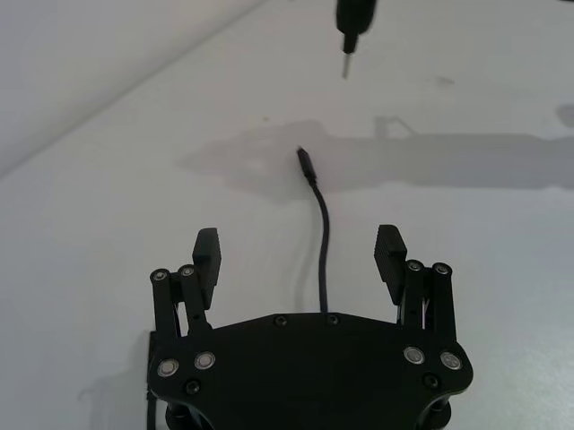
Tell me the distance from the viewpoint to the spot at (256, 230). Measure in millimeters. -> Its depth is about 290 millimeters.
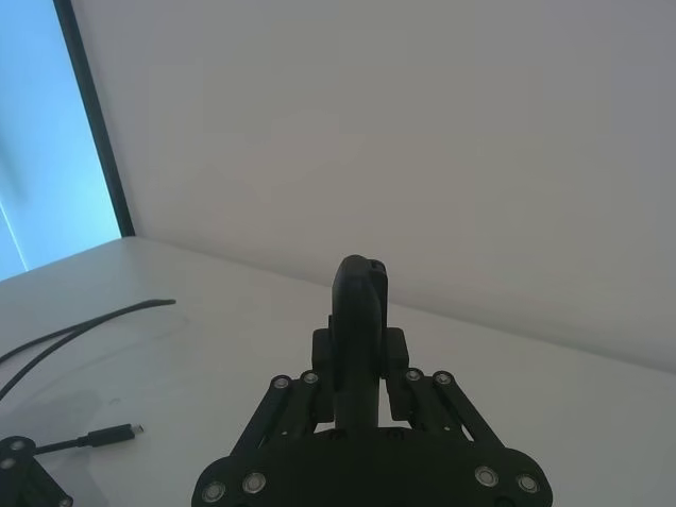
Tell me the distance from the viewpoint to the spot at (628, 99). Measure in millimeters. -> Its depth is about 293 millimeters.
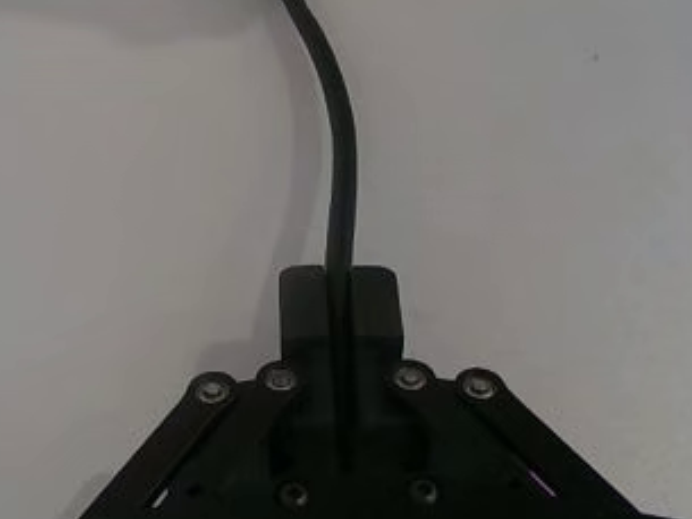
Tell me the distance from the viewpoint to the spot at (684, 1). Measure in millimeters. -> Its depth is about 227 millimeters.
